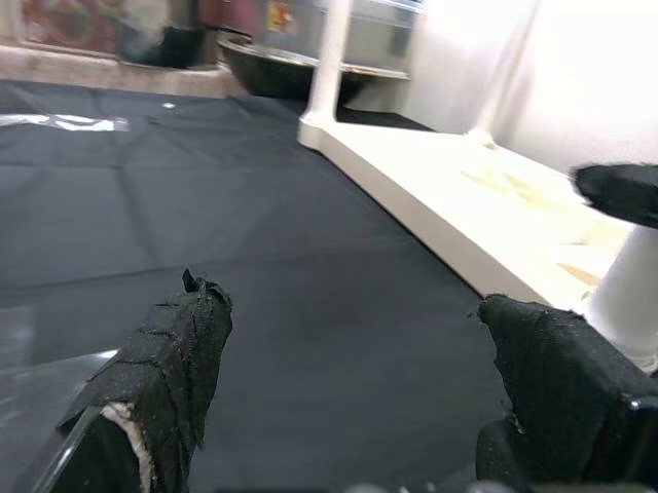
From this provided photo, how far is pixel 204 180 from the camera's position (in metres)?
0.40

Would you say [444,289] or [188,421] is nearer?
[188,421]

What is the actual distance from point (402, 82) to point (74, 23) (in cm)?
66.6

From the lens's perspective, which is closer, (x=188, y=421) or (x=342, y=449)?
(x=188, y=421)

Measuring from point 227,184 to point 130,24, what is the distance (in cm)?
66.0

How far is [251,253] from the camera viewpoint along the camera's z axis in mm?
304

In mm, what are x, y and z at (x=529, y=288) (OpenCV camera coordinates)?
(138, 30, 293)

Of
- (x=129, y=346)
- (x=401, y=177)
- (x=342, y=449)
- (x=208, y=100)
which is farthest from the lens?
(x=208, y=100)

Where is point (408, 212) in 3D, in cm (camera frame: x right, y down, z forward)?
(7.2, -3.2, 39.8)

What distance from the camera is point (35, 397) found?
0.554 ft

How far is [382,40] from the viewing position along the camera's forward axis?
32.42 inches

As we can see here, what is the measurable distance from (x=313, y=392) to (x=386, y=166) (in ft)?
1.07

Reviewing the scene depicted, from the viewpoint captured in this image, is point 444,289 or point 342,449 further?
point 444,289

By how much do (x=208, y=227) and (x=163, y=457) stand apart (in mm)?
271

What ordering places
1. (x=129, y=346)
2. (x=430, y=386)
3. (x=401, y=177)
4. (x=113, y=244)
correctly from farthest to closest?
1. (x=401, y=177)
2. (x=113, y=244)
3. (x=430, y=386)
4. (x=129, y=346)

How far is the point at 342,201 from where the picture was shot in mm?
429

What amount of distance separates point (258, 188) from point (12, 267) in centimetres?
21.8

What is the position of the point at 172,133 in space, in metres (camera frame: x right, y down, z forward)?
(-0.196, -0.137, 0.510)

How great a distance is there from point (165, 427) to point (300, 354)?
0.16 metres

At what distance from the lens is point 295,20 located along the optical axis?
0.77 meters

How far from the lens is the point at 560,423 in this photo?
0.07 metres

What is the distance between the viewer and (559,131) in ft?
2.22

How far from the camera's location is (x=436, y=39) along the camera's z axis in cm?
83.1
